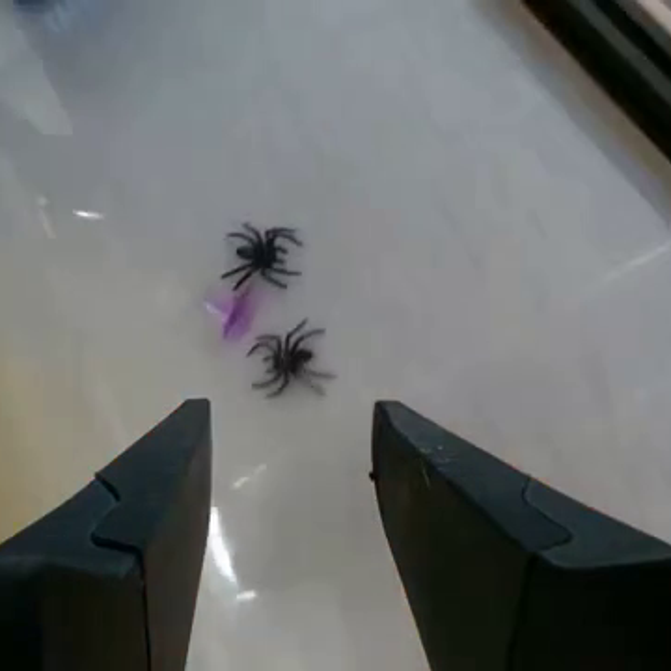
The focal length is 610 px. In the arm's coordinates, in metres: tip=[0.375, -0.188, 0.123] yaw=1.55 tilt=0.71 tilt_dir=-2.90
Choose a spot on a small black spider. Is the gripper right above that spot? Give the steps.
Small black spider: at (286, 360)
Spot straight below the gripper: (351, 485)
Offset right in the picture ~ -0.023 m
Offset up in the picture ~ 0.048 m
Picture right, in the arm's axes = (cos(yaw), sin(yaw)) = (cos(1.55), sin(1.55)) = (0.021, 1.000)
Picture up, in the arm's axes = (-sin(yaw), cos(yaw)) = (-1.000, 0.021)
Move = offset right * picture right + offset up * picture up = -0.023 * (0.021, 1.000) + 0.048 * (-1.000, 0.021) = (-0.048, -0.022) m
New position = tip + move = (0.375, -0.188) + (-0.048, -0.022) = (0.327, -0.210) m
Length of the move = sqrt((-0.048)**2 + (-0.022)**2) = 0.053 m
Lined up (within 0.02 m)? 0.053 >= 0.02, so no
